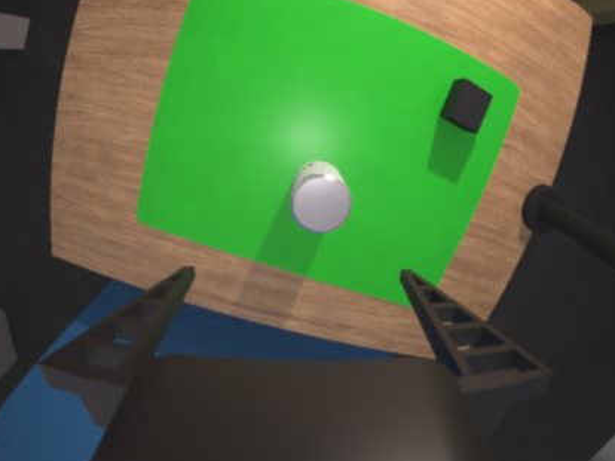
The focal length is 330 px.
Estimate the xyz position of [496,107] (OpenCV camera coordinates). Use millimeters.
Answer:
(306, -196, 450)

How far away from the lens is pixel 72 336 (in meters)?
0.64

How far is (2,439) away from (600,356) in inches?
120.35

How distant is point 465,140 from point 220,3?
425 mm

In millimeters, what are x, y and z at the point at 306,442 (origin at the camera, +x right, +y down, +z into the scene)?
(0, 30, 40)

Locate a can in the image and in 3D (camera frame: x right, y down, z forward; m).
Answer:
(320,198), at (0.015, -0.037, 0.389)

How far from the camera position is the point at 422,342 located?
0.61 metres

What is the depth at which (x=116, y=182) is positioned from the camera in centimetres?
48.7

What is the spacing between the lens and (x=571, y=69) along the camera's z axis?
1.375ft

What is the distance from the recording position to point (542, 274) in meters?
1.37

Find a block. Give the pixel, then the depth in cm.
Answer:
(465, 104), 41.0 cm

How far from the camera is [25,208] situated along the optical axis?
3.988ft

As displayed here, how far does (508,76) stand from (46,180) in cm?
168.3

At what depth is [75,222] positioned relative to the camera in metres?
0.51

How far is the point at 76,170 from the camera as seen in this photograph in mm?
477
